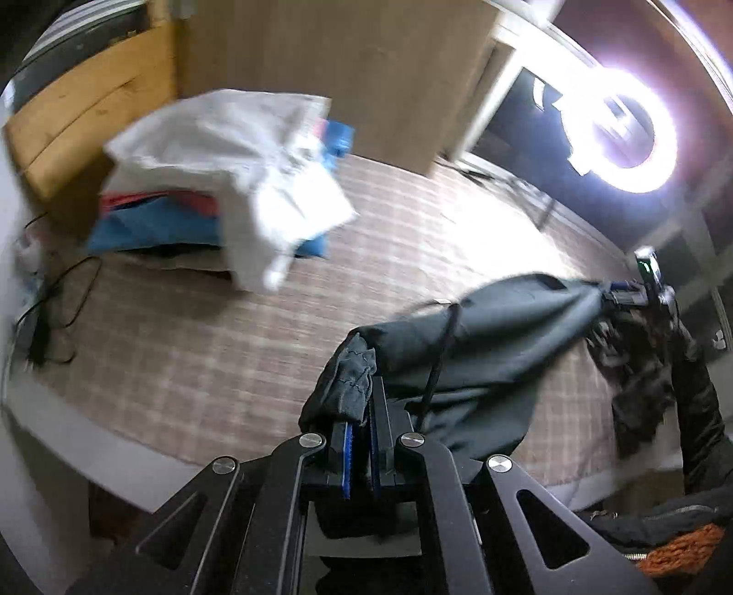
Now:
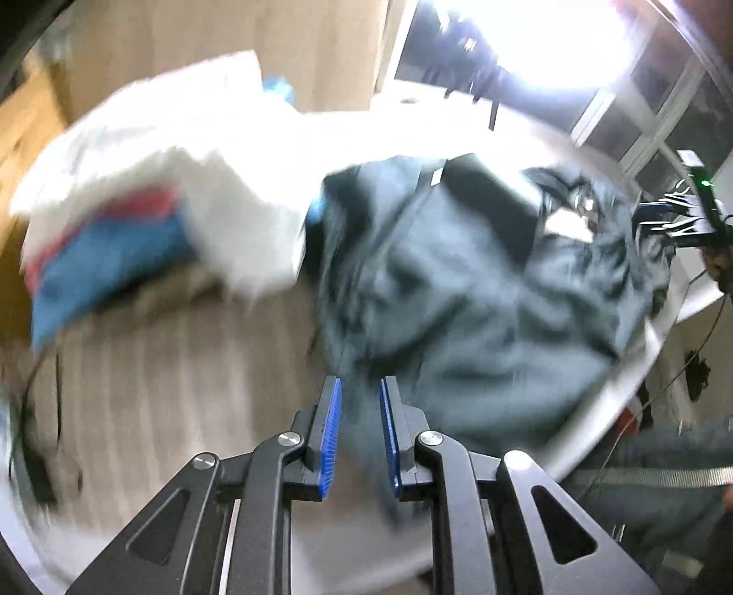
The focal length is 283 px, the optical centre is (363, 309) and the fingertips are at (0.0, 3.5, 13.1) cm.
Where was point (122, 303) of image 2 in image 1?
[164, 255]
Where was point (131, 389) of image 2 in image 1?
[141, 314]
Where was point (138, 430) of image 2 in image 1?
[132, 344]
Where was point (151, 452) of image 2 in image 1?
[134, 363]
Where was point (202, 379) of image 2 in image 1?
[196, 328]
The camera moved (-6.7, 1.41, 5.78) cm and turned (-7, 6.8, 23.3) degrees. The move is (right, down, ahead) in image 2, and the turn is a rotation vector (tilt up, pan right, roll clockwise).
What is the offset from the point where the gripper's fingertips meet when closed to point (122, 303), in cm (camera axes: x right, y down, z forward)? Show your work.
Match in image 1: (164, 255)
Lens distortion: too large to triangulate
Estimated depth: about 19.0 cm
Right of the camera: about -22.2 cm
Down from the camera: about -0.6 cm
Offset = (right, down, depth) - fingertips = (-22.2, -0.6, 19.0) - (0.0, 3.5, 13.1) = (-22.2, -4.1, 5.9) cm
Would the fingertips close on that exact spot? no
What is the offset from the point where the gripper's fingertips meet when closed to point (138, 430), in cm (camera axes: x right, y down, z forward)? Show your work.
Match in image 1: (132, 344)
Lens distortion: large, but it has little effect on this depth
Corrected for the turn = (132, 344) rotated by (7, -6.8, -23.3) degrees = (109, 414)
Disparity in x = 109 - 138 = -29 px
Pixels from centre = 109 - 363 = -254 px
Depth = (focal length * move right - pixels from centre * move ahead) / disparity = (283 * (-6.7) - (-254) * 5.78) / (-29) = (-1896.1 - (-1468.12)) / (-29) = -427.98 / (-29) = 14.8 cm
Right of the camera: about -17.0 cm
Down from the camera: about 9.2 cm
Offset = (right, down, depth) - fingertips = (-17.0, 9.2, 14.8) - (0.0, 3.5, 13.1) = (-17.0, 5.7, 1.7) cm
Would the fingertips close on that exact spot? no
